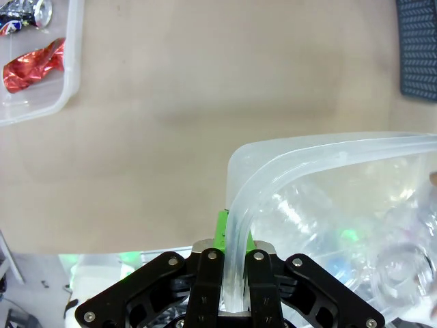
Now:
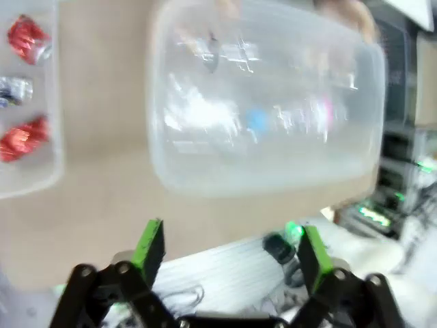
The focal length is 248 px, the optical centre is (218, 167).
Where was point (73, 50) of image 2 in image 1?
out of view
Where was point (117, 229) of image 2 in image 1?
[136, 195]
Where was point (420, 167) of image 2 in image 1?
out of view
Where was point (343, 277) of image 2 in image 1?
on the gripper
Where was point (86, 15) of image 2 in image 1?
out of view
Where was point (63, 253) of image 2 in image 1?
[66, 216]
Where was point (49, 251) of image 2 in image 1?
[50, 211]
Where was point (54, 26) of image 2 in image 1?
out of view
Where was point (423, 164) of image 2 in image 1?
out of view
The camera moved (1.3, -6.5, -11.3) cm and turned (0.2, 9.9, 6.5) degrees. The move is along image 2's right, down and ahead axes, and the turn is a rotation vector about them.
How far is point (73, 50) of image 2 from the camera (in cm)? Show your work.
Match in image 1: out of view, so can't triangulate
Depth ≈ 36.0 cm
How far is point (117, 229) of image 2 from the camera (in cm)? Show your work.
Match in image 1: (136, 195)
Lens distortion: too large to triangulate
Depth ≈ 49.0 cm
